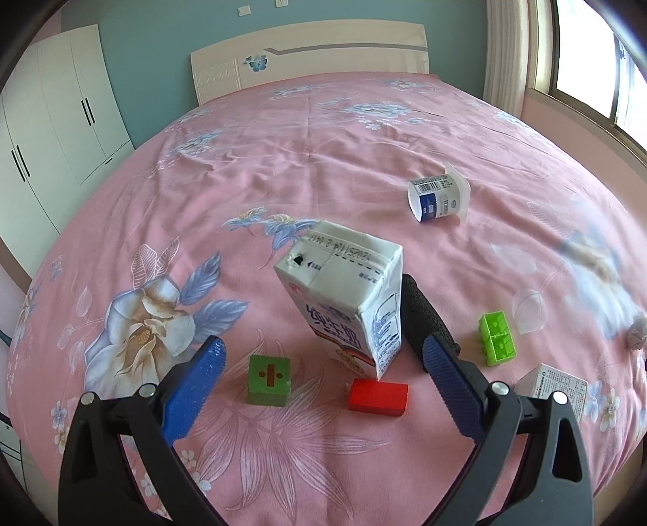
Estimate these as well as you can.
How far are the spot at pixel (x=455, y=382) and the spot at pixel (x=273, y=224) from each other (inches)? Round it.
Somewhere around 10 in.

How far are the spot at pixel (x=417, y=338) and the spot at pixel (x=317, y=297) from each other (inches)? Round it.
Somewhere around 4 in.

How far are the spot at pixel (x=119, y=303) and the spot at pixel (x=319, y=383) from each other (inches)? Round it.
Somewhere around 11 in.

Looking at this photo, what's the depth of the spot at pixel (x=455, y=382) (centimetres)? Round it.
Its depth is about 8 cm.

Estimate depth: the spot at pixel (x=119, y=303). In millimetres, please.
I'd say 245 mm.

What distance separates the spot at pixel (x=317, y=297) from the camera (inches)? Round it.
Roughly 4 in.

